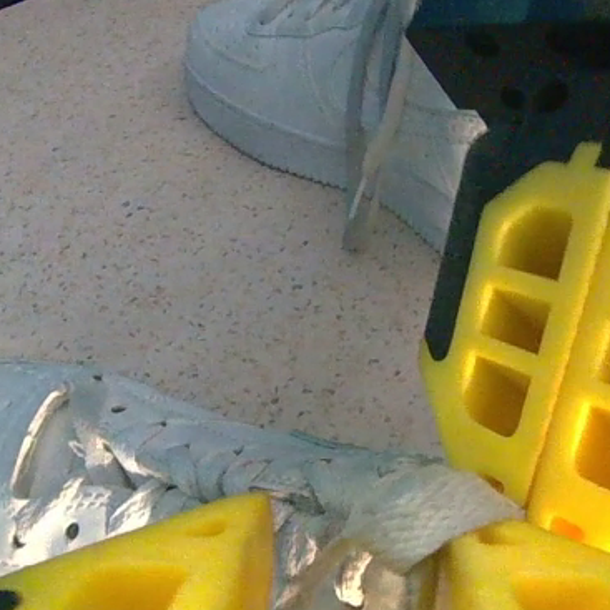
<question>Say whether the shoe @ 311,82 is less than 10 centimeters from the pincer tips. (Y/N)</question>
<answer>N</answer>
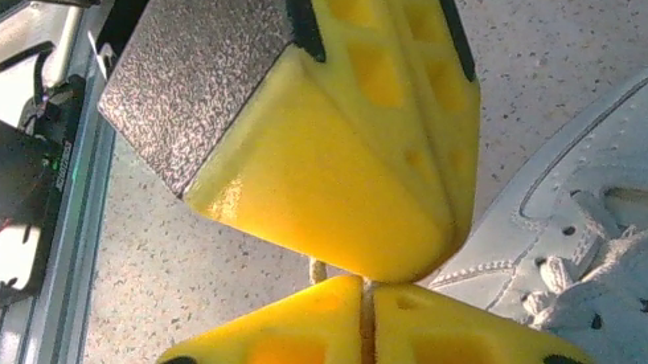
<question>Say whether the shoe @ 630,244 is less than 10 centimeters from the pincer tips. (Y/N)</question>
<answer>Y</answer>
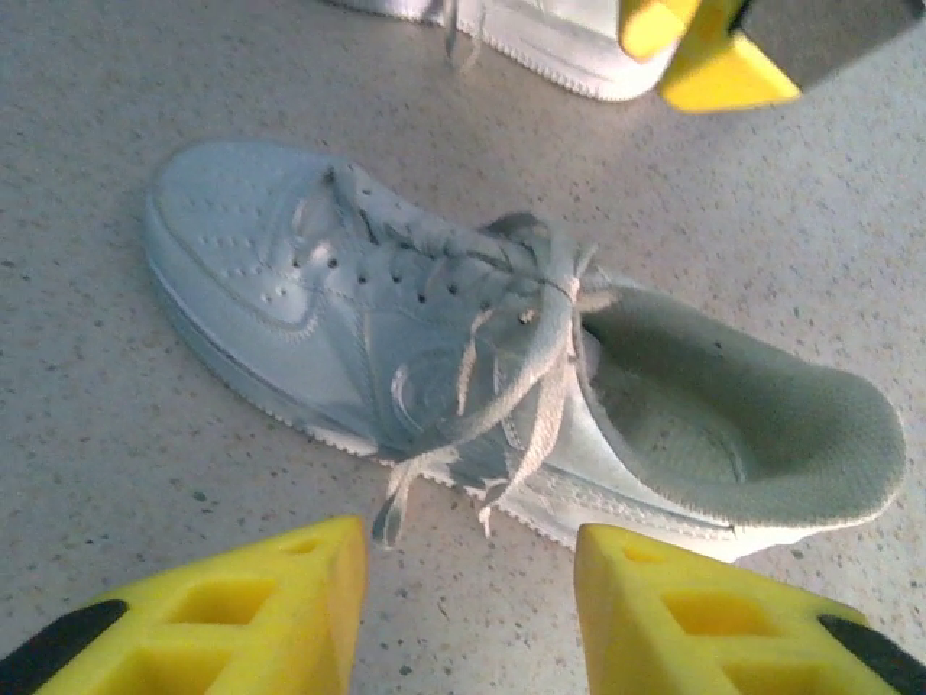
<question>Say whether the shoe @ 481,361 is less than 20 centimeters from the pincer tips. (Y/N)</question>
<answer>Y</answer>
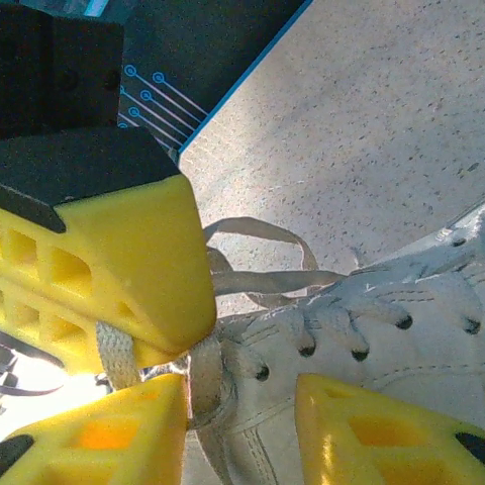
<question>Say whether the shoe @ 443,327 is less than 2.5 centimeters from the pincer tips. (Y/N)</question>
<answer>N</answer>
